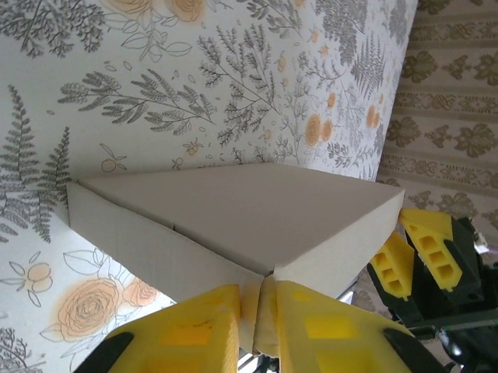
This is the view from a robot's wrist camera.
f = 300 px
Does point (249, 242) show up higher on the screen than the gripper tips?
Yep
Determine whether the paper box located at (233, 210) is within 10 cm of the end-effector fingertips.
Yep
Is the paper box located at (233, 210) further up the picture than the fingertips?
Yep
